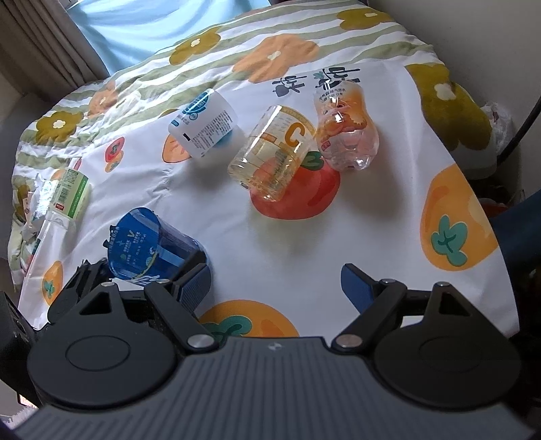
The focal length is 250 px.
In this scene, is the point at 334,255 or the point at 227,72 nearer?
the point at 334,255

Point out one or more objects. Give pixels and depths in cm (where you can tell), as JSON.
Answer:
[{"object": "patterned sheet", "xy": [372, 210], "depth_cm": 22.7}, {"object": "cup", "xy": [151, 246], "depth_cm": 18.3}, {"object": "clear yellow bottle", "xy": [270, 155]}, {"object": "clear orange bottle", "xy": [345, 135]}, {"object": "green-labelled bottle", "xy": [67, 196], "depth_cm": 33.6}, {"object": "white bottle", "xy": [203, 126], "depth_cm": 28.3}]

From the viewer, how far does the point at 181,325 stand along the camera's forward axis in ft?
0.21

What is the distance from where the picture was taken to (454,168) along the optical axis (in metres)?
0.16

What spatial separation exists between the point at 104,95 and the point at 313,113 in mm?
1297

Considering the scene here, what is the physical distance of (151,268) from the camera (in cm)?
17.8

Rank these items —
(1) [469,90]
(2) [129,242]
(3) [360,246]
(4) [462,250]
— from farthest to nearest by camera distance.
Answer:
(1) [469,90], (3) [360,246], (2) [129,242], (4) [462,250]

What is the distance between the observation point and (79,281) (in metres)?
0.18

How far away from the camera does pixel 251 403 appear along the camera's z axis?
0.04m

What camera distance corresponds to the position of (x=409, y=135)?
242mm

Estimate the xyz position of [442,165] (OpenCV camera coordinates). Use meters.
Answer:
(0.140, -0.036, 0.175)

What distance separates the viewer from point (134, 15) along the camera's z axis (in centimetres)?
101.4

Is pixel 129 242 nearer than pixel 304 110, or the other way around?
pixel 129 242

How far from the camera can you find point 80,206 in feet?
1.21

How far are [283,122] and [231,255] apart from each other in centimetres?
13.9

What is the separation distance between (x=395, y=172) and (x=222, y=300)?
214 millimetres

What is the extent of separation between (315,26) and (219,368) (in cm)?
99.9

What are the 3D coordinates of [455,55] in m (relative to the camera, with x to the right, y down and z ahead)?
(0.607, -0.510, 0.560)
